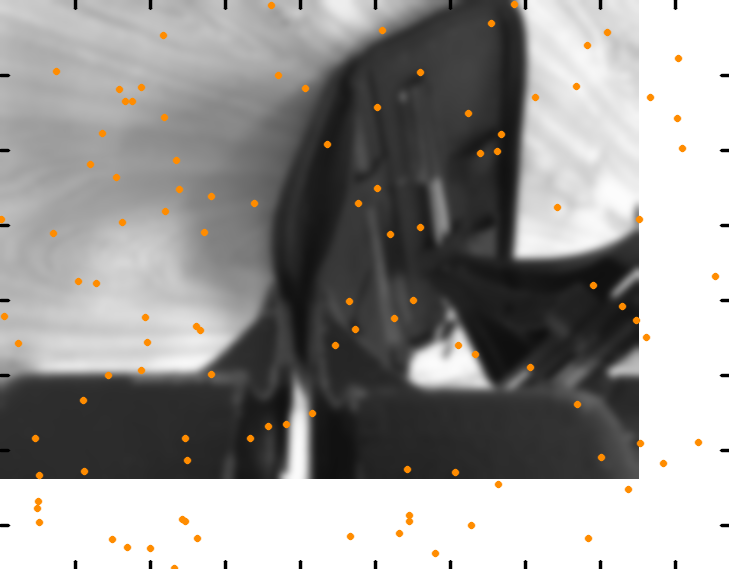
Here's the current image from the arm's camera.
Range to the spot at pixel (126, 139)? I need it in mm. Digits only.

147

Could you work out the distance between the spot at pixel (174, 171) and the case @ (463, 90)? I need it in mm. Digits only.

162

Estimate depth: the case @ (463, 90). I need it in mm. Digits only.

236

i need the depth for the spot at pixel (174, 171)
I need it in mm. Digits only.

162

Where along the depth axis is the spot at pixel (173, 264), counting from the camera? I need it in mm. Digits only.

178

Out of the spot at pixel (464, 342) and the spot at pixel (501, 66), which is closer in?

spot at pixel (501, 66)

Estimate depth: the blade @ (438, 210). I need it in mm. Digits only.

252

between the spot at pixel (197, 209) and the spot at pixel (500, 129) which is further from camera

spot at pixel (500, 129)

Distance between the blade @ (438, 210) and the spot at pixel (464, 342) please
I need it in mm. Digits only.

173

